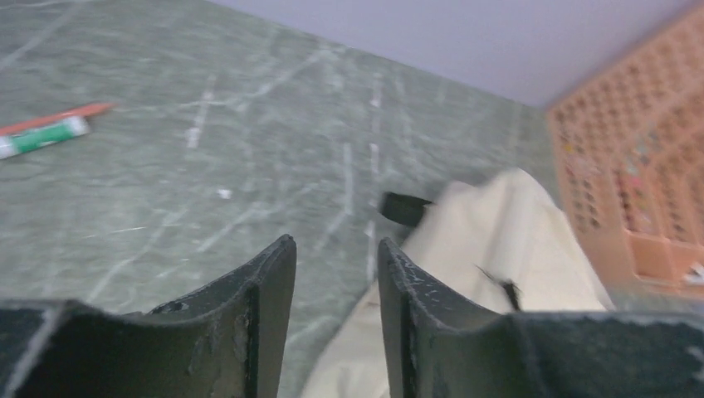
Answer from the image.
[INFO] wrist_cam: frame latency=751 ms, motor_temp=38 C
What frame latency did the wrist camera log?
The logged frame latency was 751 ms.
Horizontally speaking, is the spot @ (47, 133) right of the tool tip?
no
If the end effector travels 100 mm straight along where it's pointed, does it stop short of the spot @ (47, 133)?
yes
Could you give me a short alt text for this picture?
An open black gripper above a grey, marble-patterned surface with a crumpled pale cloth and an orange slatted or perforated container nearby.
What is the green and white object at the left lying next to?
It is next to a thin reddish-orange stick-like object.
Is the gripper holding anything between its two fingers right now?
No, nothing
